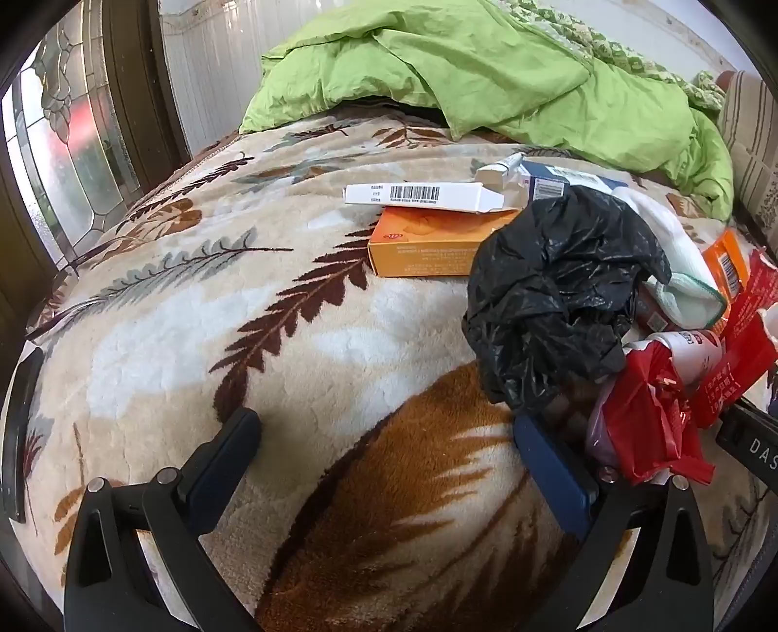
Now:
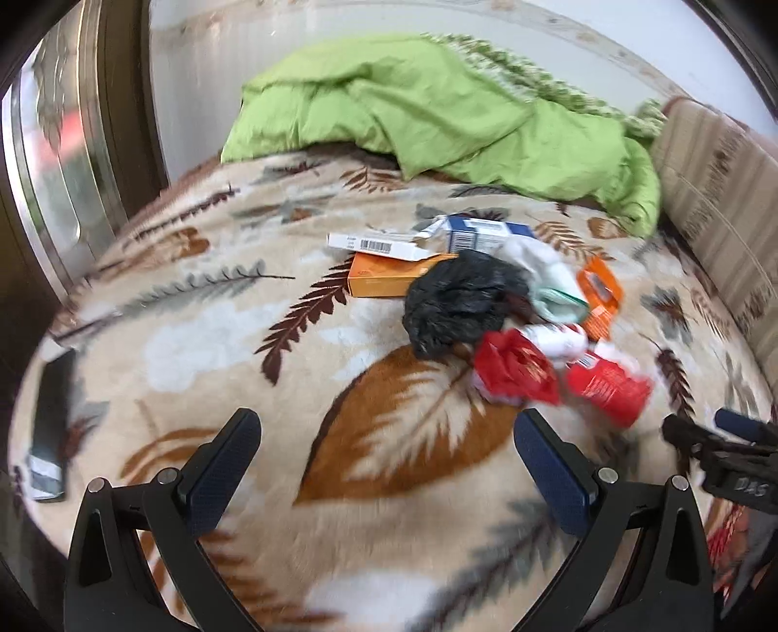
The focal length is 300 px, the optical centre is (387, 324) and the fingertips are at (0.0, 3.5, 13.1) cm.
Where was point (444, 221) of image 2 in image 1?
[518, 163]
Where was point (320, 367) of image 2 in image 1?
[305, 406]
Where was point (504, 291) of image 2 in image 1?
[646, 270]
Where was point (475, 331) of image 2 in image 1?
[613, 352]
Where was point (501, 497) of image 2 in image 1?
out of view
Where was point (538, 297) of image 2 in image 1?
[666, 286]
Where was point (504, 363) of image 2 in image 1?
[667, 422]
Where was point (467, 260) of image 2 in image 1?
[589, 204]
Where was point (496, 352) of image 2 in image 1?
[655, 398]
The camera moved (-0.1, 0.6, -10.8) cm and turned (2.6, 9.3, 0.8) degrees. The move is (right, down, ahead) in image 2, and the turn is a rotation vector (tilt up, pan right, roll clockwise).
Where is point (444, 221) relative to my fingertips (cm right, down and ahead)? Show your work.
Match in image 1: (518, 163)
Lens distortion: too large to triangulate
Depth ≈ 29.2 cm
Right of the camera ≈ 5.9 cm
Down from the camera ≈ -10.6 cm
From the fingertips = (right, down, depth) - fingertips = (5.9, -10.6, 29.2) - (0.0, 3.5, 13.1) = (5.9, -14.1, 16.1) cm
Between the fingers? no
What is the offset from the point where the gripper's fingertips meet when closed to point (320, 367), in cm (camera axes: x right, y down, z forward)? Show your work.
Match in image 1: (305, 406)
Lens distortion: small
Corrected for the turn = (305, 406) rotated by (-2.6, -9.3, -0.8) degrees = (249, 428)
Disparity in x = 249 - 320 = -71 px
Pixels from centre = 249 - 387 = -138 px
Depth = (focal length * move right - pixels from centre * move ahead) / disparity = (300 * (-0.1) - (-138) * (-10.8)) / (-71) = (-30 - 1490.4) / (-71) = -1520.4 / (-71) = 21.4 cm
Right of the camera ≈ -5.0 cm
Down from the camera ≈ 3.2 cm
From the fingertips = (right, down, depth) - fingertips = (-5.0, 3.2, 21.4) - (0.0, 3.5, 13.1) = (-5.0, -0.3, 8.3) cm
Between the fingers? no
